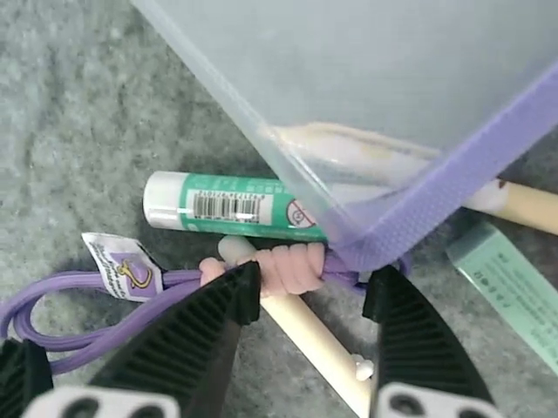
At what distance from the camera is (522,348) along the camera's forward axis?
5.20 inches

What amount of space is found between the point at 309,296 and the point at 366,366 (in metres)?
0.031

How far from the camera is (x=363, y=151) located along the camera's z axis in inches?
5.13

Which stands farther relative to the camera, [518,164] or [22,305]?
[22,305]

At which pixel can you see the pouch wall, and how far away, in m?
(349, 153), 0.131 m

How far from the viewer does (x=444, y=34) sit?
0.397ft

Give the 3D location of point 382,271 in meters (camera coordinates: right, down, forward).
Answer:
(0.028, 0.018, 0.115)

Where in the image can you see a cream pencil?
[313, 335]

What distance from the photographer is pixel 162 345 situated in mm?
87

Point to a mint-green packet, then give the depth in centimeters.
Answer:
(506,279), 11.4 centimeters

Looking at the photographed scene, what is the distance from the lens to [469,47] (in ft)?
0.394

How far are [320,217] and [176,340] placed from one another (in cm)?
5.7

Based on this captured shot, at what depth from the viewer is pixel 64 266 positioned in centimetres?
16.4

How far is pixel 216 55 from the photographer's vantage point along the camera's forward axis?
0.445ft

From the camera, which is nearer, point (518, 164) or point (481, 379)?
point (481, 379)

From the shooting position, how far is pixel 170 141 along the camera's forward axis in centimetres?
14.4

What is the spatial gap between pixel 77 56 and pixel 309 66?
0.087 meters

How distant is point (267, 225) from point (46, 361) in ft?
0.274

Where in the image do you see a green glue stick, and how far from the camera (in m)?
[231, 206], 0.126 m

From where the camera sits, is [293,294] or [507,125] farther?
[293,294]

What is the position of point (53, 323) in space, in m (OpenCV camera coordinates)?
(-0.101, 0.049, 0.171)
